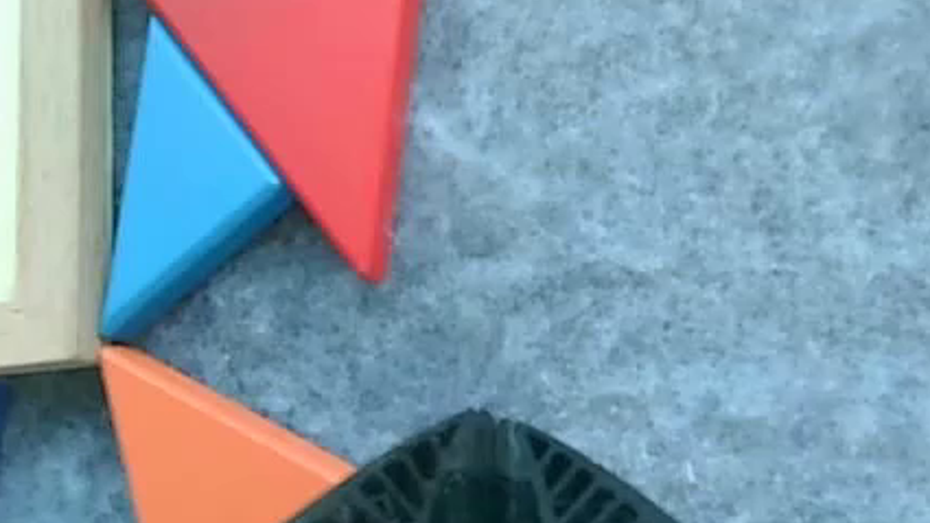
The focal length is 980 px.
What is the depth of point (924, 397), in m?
0.13
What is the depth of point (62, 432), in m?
0.15
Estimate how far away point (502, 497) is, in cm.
11.4
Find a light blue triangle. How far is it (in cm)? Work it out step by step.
Pixel: (204, 189)
Edge pixels: (124, 177), (289, 204)
Apparent size = √((289 − 124)² + (204 − 177)²) = 167 px
Real size ≈ 2.4 cm
Depth = focal length × real size / apparent size = 980 × 2.4 / 167 = 14.1 cm
